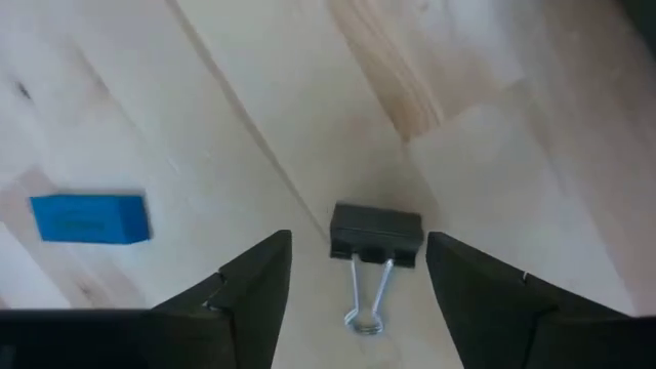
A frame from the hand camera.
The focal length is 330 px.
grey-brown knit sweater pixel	No grey-brown knit sweater in this image.
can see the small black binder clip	Y.
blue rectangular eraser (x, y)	(89, 217)
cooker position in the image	Not visible.
